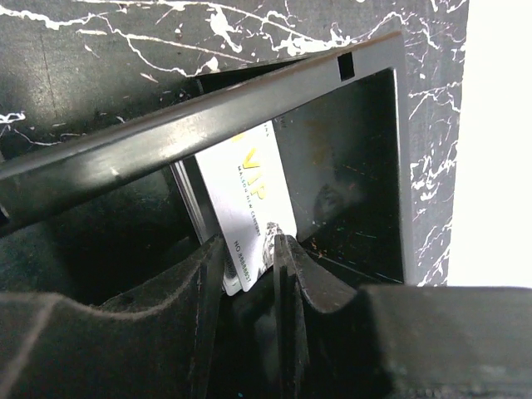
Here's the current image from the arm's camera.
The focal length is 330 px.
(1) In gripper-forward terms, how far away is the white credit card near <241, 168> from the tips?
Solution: ~0.019 meters
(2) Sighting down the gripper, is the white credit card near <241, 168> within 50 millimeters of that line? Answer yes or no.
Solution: Yes
